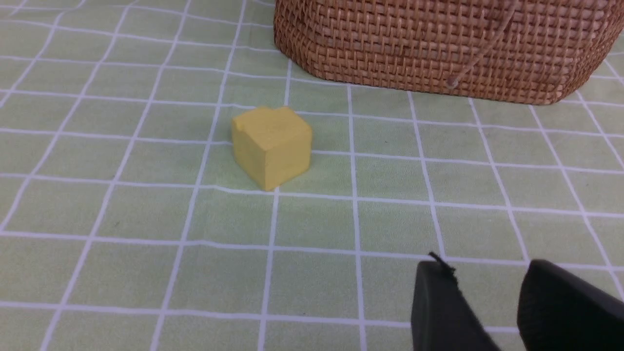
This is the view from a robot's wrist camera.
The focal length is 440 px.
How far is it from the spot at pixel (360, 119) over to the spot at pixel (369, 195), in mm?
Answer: 73 mm.
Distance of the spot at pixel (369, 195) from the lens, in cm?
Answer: 26.8 cm.
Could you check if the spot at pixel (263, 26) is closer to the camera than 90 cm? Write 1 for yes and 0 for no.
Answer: 1
